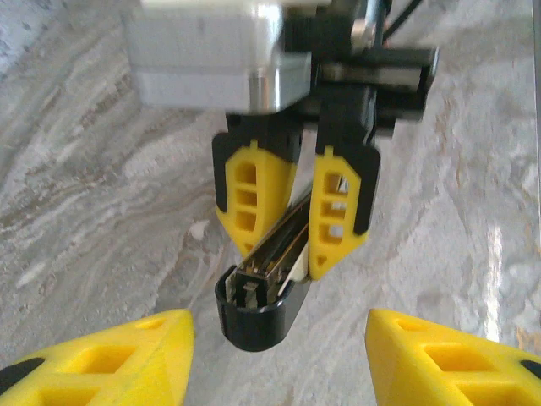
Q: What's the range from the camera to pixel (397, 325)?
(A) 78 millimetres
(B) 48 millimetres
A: A
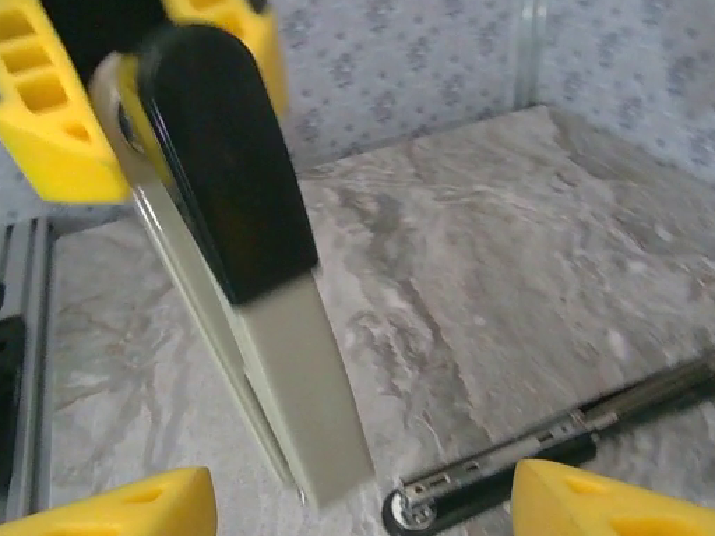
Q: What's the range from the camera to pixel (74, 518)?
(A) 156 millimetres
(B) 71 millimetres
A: B
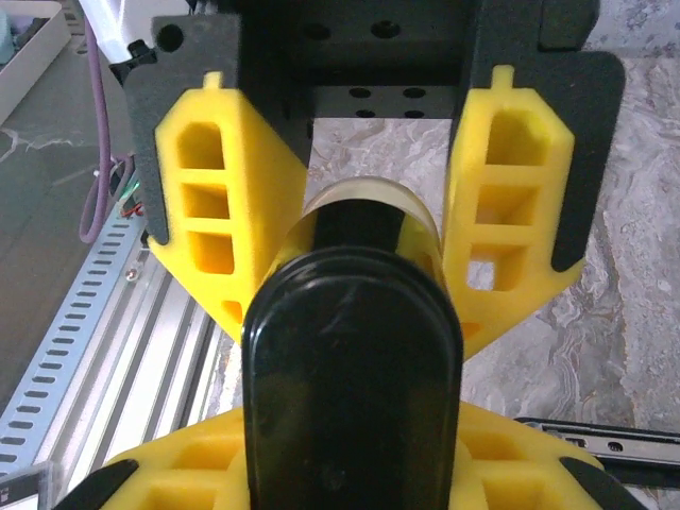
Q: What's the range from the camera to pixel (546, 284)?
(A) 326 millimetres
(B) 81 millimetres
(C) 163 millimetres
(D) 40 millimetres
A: B
